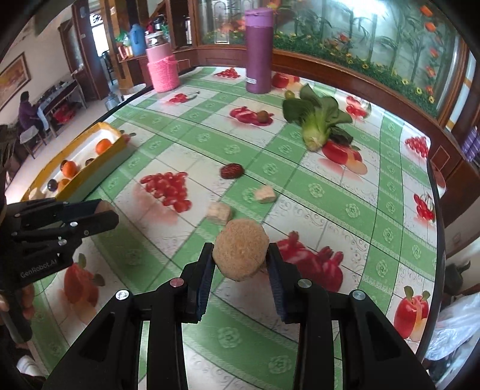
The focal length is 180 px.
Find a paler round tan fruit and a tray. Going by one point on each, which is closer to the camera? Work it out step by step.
Paler round tan fruit: at (240, 249), depth ≈ 10.3 cm
Tray: at (90, 171), depth ≈ 21.0 cm
Depths: 10.3 < 21.0
Closer: paler round tan fruit
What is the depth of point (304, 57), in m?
0.78
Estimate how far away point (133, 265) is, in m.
0.17
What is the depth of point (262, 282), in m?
0.17
